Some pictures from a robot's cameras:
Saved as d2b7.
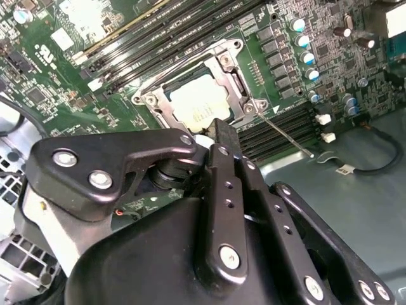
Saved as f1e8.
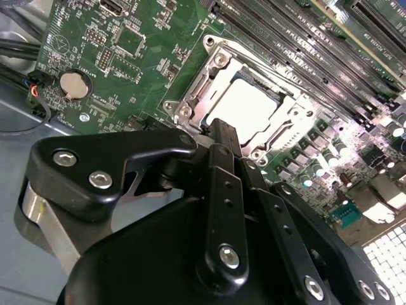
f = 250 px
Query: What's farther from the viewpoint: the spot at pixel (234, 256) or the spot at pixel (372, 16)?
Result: The spot at pixel (372, 16).
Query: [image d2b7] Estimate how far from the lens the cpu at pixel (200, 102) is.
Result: 21.0 cm.
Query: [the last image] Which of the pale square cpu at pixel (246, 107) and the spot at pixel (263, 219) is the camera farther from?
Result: The pale square cpu at pixel (246, 107).
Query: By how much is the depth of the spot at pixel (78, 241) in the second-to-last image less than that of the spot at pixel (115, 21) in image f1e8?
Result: 9.9 cm.
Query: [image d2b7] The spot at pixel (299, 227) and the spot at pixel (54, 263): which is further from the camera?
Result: The spot at pixel (54, 263).
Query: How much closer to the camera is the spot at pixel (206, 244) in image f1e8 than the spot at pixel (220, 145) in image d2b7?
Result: 6.1 cm.
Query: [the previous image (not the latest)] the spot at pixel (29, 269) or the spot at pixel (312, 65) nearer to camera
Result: The spot at pixel (312, 65).
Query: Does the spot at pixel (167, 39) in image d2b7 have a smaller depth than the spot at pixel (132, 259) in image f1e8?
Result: No.
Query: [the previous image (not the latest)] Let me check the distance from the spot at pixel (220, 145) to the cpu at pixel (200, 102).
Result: 9.4 cm.
